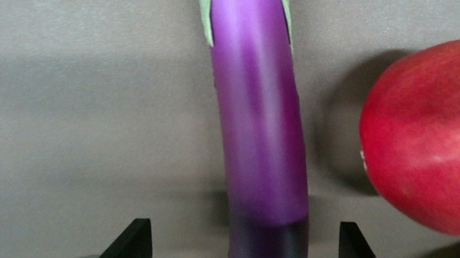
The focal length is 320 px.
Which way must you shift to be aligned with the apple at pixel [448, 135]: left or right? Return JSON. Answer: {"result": "right"}
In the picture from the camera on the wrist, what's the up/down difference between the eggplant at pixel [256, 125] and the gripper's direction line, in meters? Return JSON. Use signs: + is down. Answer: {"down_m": -0.063}
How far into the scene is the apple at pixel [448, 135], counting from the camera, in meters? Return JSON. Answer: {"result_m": 0.101}
